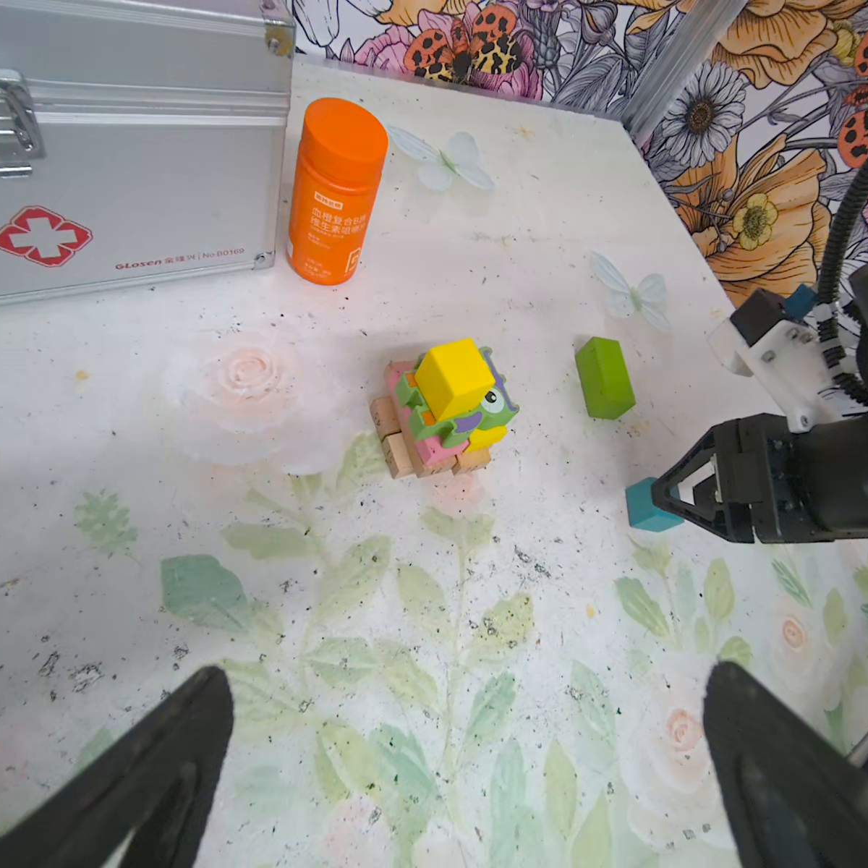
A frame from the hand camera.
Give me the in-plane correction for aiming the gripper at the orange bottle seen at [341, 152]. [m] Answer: Correction is 0.072 metres to the left and 0.089 metres up.
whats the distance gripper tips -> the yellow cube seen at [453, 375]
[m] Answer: I estimate 0.189 metres.
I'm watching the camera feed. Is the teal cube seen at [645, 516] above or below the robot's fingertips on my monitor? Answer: In the picture, the teal cube seen at [645, 516] is above the robot's fingertips.
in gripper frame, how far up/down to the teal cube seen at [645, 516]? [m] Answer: The up/down offset of the teal cube seen at [645, 516] from the tool axis, in the gripper's frame, is 0.147 metres down.
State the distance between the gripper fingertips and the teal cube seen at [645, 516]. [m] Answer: It measures 0.317 metres.
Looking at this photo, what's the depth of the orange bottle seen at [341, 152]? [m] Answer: The orange bottle seen at [341, 152] sits about 0.285 metres away.
